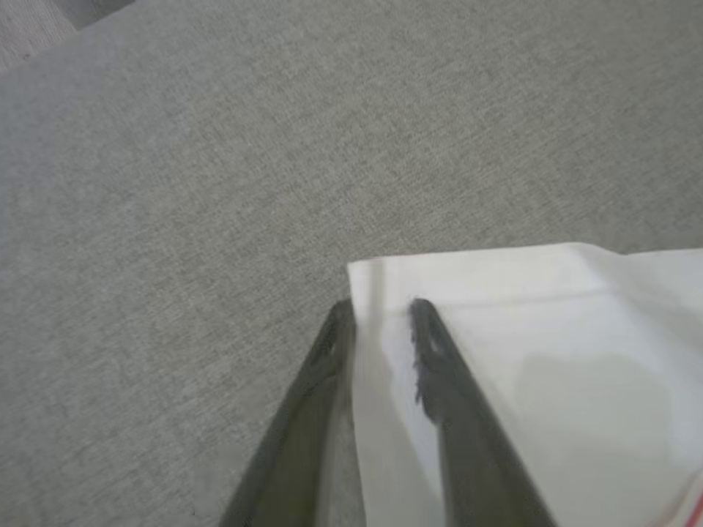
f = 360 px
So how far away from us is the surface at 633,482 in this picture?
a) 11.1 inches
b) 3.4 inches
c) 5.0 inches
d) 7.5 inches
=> b) 3.4 inches
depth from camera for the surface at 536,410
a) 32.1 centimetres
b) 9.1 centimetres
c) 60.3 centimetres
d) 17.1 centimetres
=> b) 9.1 centimetres
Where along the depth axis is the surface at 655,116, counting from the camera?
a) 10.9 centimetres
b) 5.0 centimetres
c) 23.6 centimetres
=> a) 10.9 centimetres
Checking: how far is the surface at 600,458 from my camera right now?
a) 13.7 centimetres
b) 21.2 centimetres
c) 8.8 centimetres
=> c) 8.8 centimetres
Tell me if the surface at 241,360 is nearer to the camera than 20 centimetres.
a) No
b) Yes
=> b) Yes
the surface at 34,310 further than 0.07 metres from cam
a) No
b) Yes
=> b) Yes
